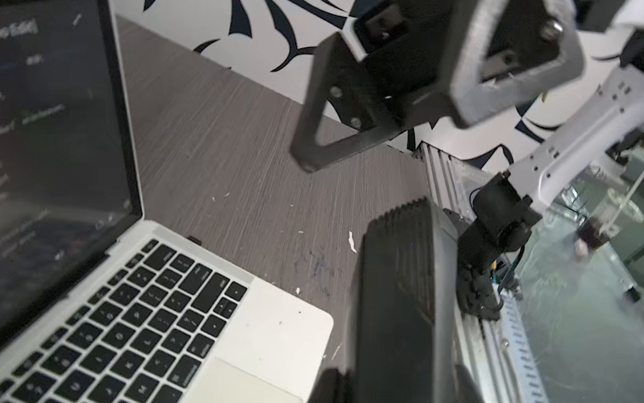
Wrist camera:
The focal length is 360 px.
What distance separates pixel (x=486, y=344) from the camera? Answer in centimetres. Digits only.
45.5
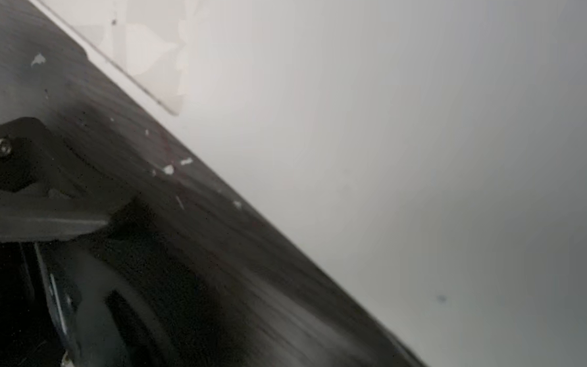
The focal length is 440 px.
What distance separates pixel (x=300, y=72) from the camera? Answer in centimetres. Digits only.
7.7
